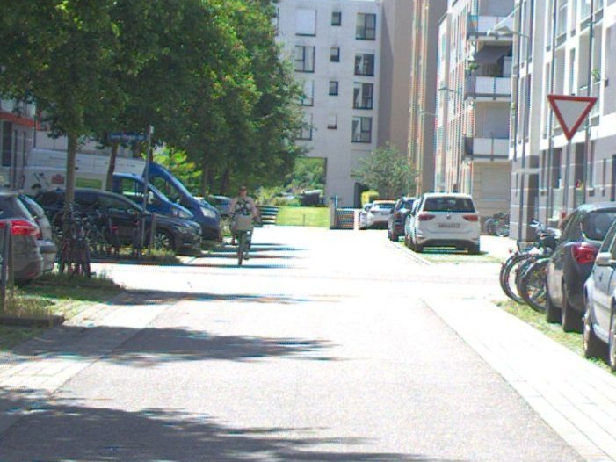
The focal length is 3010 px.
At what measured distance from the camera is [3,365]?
2550 cm

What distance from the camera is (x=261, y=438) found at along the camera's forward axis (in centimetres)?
1851

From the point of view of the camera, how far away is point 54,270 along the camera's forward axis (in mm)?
39080

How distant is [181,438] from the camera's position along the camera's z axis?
18.4 meters

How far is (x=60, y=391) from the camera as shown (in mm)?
22152

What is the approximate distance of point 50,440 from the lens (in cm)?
1811

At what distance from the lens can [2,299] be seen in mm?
33938

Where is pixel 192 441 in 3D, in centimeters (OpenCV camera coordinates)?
(-70, 127, 1829)

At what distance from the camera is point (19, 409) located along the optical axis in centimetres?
2038

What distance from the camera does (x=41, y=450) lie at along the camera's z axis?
57.4 feet
